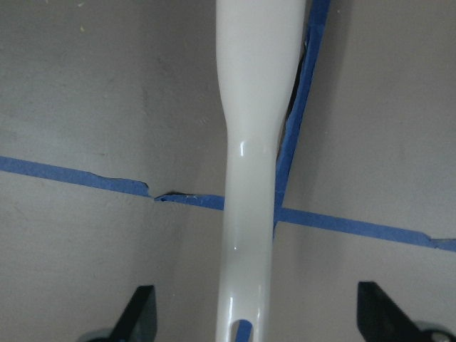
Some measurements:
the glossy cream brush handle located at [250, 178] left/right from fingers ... Left by 0.003 m.
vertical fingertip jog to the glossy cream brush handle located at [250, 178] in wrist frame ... Up by 0.056 m.
